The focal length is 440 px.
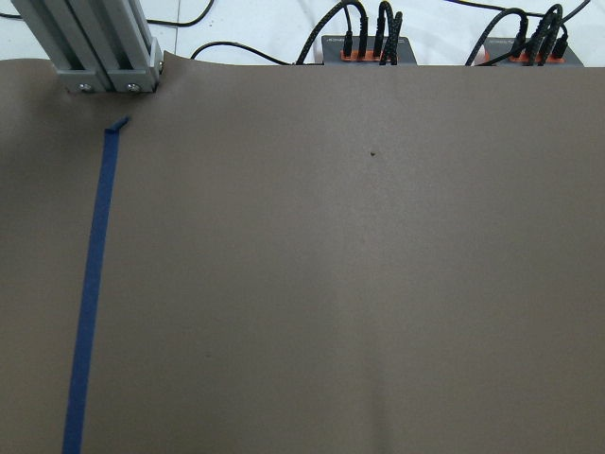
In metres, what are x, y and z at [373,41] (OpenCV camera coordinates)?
(0.073, -0.192, 0.456)

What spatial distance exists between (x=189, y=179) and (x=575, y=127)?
29.4 centimetres

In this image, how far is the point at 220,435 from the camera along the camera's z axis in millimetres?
249

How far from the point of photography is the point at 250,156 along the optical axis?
0.31 m

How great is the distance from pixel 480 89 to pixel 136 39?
256 mm

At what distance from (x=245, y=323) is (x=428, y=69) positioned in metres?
0.24

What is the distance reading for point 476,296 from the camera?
0.937 feet

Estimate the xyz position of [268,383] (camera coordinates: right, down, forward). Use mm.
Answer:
(-21, 94, 260)

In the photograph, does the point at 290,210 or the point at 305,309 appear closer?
the point at 305,309

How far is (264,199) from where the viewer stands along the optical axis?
0.30 m

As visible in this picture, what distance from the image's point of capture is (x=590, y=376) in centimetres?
27.1

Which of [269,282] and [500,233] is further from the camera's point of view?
[500,233]

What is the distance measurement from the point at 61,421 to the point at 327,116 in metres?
0.26

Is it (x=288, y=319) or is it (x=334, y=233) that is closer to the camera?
(x=288, y=319)

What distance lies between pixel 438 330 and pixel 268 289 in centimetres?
11.0

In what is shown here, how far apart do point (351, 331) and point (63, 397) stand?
0.566 ft

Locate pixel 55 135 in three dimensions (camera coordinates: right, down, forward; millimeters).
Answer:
(-176, -64, 310)

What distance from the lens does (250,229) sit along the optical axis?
29.3cm

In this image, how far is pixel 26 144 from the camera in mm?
307

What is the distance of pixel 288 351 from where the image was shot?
26.7 cm

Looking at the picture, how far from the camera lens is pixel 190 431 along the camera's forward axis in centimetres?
24.8
